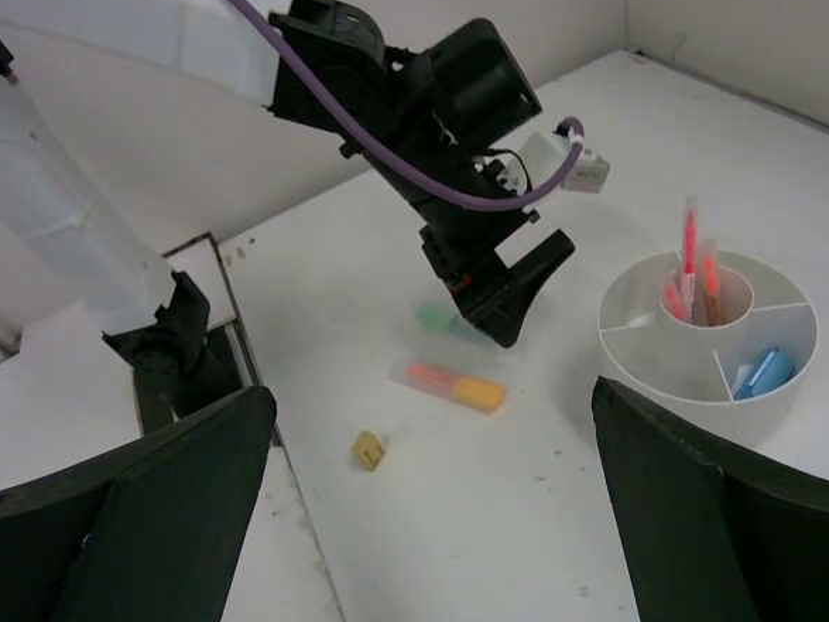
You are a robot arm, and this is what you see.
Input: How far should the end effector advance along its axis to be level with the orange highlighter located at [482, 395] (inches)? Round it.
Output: 7 inches
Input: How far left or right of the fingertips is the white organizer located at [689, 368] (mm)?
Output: right 174 millimeters
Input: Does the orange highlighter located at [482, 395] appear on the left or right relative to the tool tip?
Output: right
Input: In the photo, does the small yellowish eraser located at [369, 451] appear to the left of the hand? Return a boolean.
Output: true
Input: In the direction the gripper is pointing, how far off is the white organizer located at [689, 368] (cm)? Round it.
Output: 15 centimeters
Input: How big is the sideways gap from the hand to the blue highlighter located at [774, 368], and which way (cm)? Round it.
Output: right 24 centimeters
